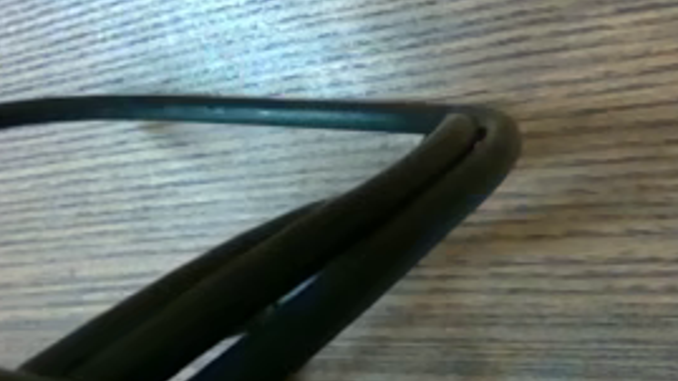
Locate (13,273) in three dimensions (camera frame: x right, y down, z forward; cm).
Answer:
(-8.7, 2.3, 23.1)

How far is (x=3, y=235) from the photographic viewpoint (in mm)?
230

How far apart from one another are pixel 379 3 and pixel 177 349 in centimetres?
10.2

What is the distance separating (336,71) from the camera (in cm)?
17.1

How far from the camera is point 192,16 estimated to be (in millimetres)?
186

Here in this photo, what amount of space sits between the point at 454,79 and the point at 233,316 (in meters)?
0.090

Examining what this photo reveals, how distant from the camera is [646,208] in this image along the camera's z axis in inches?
5.70

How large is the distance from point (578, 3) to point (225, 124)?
82 mm

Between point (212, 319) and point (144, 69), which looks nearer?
point (212, 319)

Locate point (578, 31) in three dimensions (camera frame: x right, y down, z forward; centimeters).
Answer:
(4.3, -2.8, 14.6)

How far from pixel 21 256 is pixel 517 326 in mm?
138

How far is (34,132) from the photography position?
216 mm

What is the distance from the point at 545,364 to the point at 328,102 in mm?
70

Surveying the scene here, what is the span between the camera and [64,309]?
0.735 ft

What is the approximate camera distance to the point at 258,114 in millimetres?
181

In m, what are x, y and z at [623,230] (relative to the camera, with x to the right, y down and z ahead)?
(0.053, 0.007, 0.148)

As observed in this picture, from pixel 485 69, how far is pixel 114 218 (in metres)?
0.103

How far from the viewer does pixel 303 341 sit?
8.5cm

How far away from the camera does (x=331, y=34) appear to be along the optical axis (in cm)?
17.0
